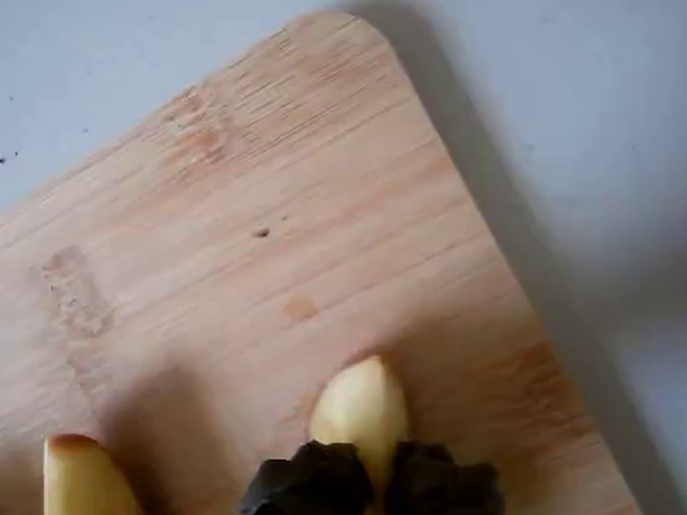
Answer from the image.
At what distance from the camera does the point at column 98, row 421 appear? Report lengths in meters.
0.118 m
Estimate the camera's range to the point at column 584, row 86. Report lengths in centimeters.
11.7 cm
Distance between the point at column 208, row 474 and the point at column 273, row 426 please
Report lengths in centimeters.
2.4 cm
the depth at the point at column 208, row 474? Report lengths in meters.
0.116 m
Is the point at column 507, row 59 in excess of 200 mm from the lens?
no
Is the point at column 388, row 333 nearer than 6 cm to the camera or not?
no
